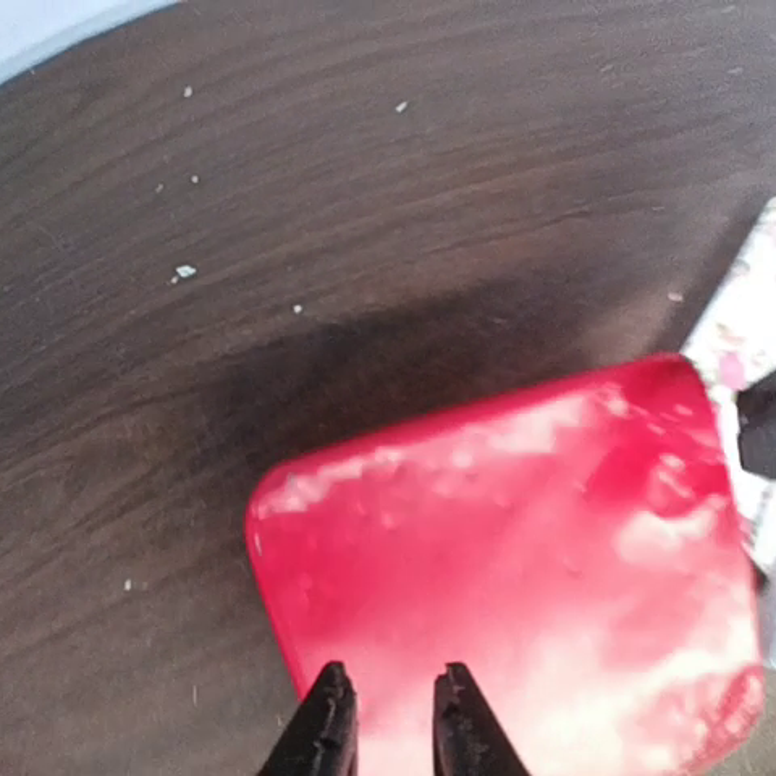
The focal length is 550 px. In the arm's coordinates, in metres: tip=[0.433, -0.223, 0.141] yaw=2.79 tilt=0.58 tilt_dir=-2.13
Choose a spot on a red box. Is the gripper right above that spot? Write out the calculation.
Red box: pixel (505, 550)
Going straight down, the gripper lands at: (364, 606)
Gap right in the image: about 0.046 m
Gap up in the image: about 0.016 m
Image right, in the arm's axes = (cos(yaw), sin(yaw)) = (cos(2.79), sin(2.79)) = (-0.939, 0.344)
Image up, in the arm's axes = (-sin(yaw), cos(yaw)) = (-0.344, -0.939)
Move = gap right * image right + gap up * image up = 0.046 * (-0.939, 0.344) + 0.016 * (-0.344, -0.939) = (-0.049, 0.001) m
New position = tip + move = (0.433, -0.223) + (-0.049, 0.001) = (0.384, -0.222) m
Length of the move = sqrt((-0.049)^2 + 0.001^2) = 0.049 m
Lined up (within 0.02 m)? 0.049 >= 0.02, so no
